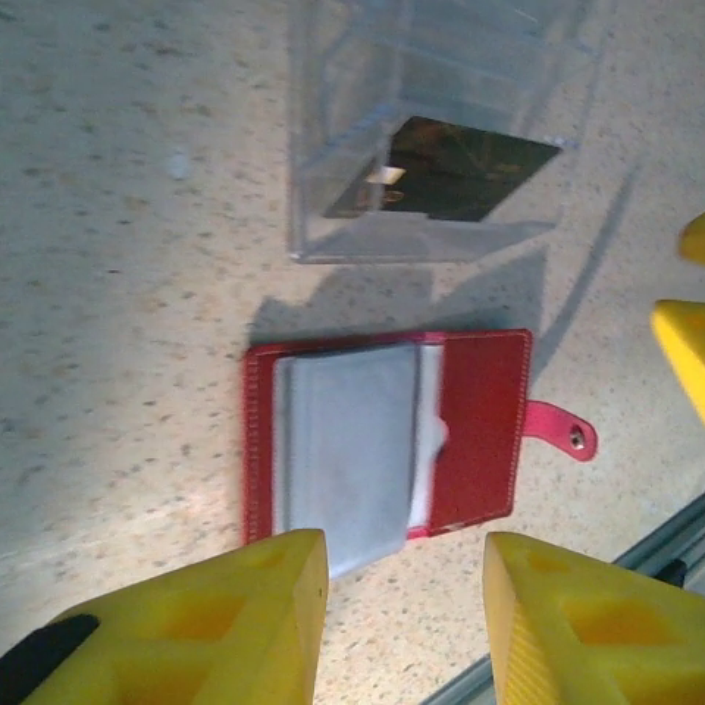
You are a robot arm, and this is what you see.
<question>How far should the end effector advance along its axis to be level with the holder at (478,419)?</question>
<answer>~17.4 cm</answer>
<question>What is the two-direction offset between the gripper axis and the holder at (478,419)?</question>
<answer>right by 3.6 cm, then down by 8.8 cm</answer>
